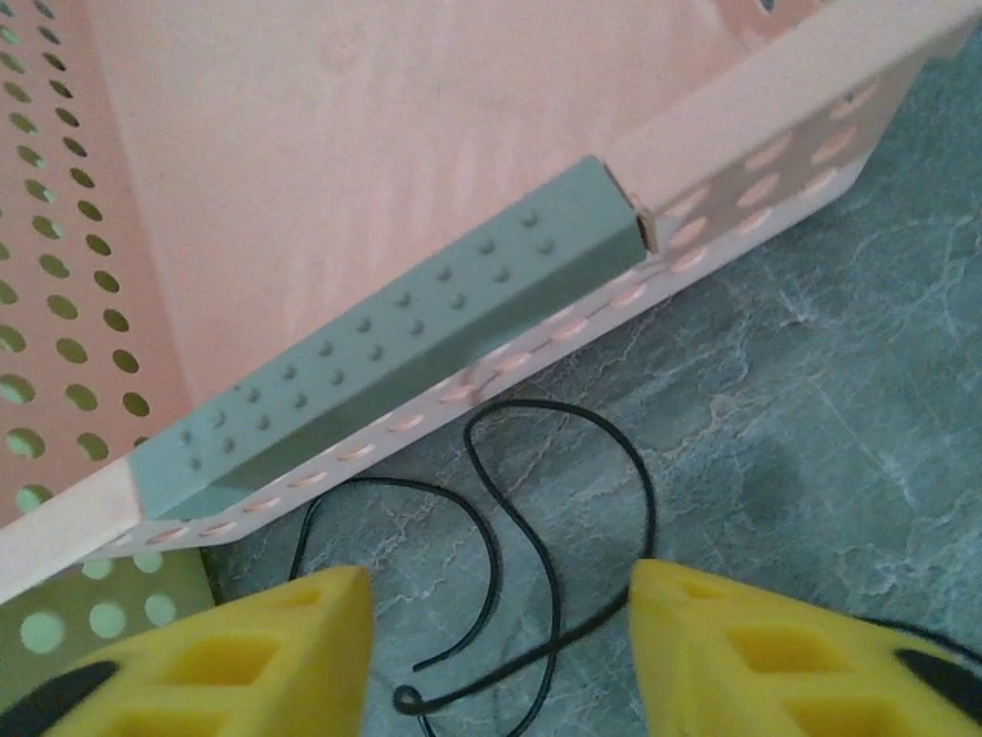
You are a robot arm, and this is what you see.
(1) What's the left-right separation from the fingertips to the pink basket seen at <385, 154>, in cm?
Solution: That's 3.5 centimetres to the left.
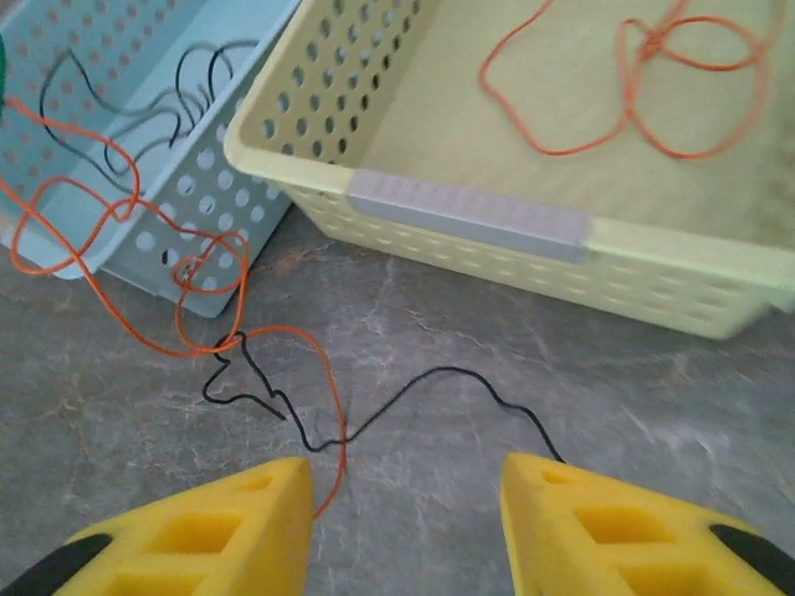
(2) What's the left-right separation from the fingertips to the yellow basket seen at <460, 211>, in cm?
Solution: That's 1.7 centimetres to the right.
